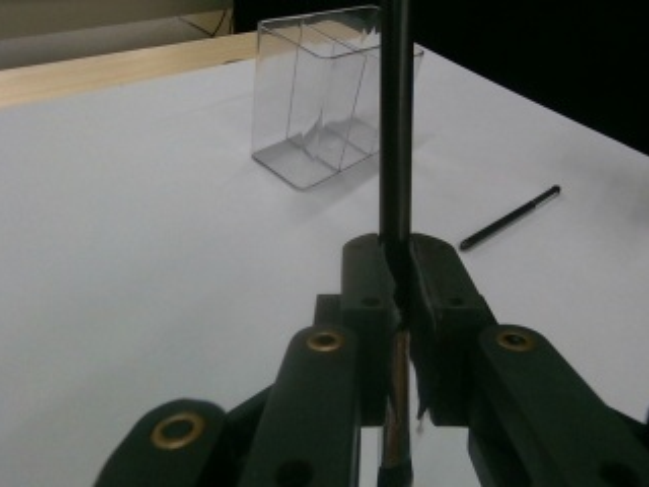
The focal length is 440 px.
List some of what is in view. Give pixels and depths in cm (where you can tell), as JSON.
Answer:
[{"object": "stick", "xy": [394, 122], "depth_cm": 8.2}, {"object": "clear holder", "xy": [329, 96]}]

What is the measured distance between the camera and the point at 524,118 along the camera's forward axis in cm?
49.2

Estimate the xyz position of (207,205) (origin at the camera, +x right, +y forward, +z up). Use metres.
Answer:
(-0.077, 0.297, 0.025)

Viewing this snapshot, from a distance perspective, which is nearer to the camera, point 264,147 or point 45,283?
point 45,283

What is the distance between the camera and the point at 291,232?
29.3 centimetres

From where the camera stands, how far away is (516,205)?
0.362 m

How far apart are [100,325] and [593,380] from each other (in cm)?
27.1

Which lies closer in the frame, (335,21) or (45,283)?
(45,283)

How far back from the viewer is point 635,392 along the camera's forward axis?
24.5cm

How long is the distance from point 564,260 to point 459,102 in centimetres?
24.5

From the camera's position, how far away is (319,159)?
1.037 ft

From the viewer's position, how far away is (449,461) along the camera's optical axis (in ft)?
0.657

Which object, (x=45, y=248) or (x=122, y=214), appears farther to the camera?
(x=122, y=214)

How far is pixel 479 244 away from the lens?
0.317m

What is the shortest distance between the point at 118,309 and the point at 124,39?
4.882 ft

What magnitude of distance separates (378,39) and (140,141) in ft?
0.672

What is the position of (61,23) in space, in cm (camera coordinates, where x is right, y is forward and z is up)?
(-74.5, 129.7, 62.7)

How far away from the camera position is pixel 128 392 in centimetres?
20.1
